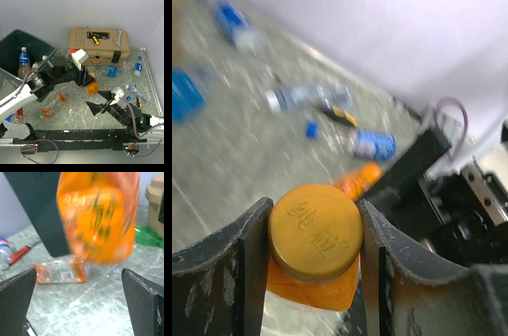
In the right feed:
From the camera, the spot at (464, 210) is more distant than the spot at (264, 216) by 10.4 cm.
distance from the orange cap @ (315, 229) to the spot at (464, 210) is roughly 14.5 cm
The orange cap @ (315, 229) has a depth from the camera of 12.1 cm.
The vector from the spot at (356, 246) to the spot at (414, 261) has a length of 4.7 cm.
